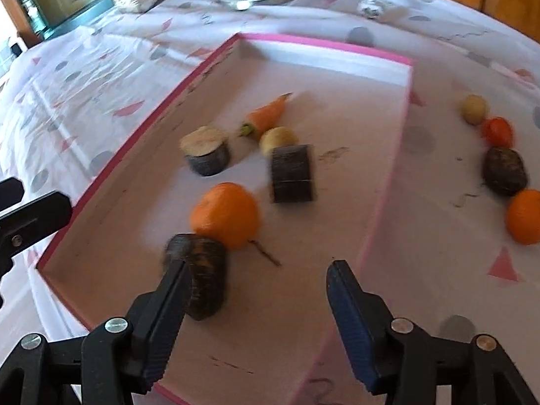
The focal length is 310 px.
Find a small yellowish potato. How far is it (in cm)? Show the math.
Position in the image: (277, 139)
Edges: (259, 148), (292, 132)
Apparent size = sqrt((292 - 259)^2 + (148 - 132)^2) = 37 px
Actual size: about 2.6 cm
Depth = focal length * actual size / apparent size = 310 * 2.6 / 37 = 21.8 cm
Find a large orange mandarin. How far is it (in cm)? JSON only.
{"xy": [224, 217], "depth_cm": 16.2}
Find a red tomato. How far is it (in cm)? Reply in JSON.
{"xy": [498, 131], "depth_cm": 18.9}
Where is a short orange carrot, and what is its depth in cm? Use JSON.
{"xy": [268, 113], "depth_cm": 23.0}
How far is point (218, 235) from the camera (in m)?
0.161
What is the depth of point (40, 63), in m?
0.521
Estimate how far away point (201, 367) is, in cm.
14.6
